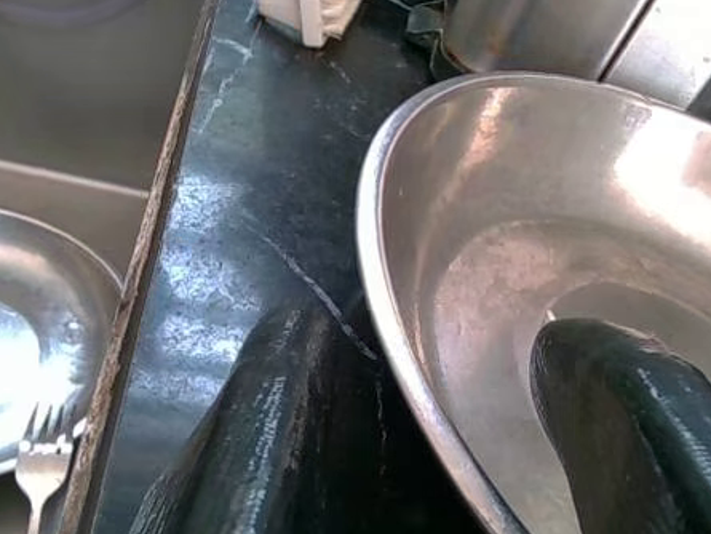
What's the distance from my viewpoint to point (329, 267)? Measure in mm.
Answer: Around 156mm.
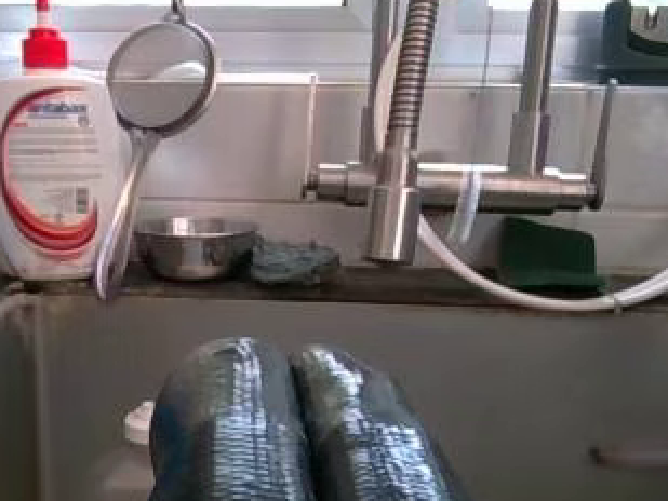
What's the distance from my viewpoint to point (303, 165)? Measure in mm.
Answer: Around 615mm.
